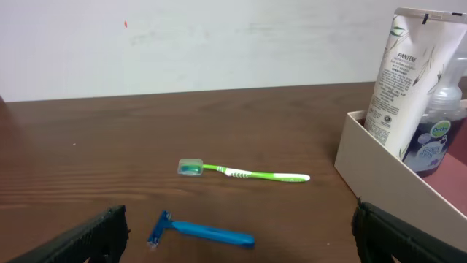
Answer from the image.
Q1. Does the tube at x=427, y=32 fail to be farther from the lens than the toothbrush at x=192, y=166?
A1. yes

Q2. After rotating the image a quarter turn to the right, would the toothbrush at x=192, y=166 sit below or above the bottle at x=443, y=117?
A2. above

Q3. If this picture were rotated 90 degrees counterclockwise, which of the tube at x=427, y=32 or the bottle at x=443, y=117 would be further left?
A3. the tube

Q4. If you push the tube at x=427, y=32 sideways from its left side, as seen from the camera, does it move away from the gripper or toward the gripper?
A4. away from the gripper

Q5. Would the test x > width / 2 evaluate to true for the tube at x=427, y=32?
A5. yes

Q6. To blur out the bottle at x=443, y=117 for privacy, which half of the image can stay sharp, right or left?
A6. left

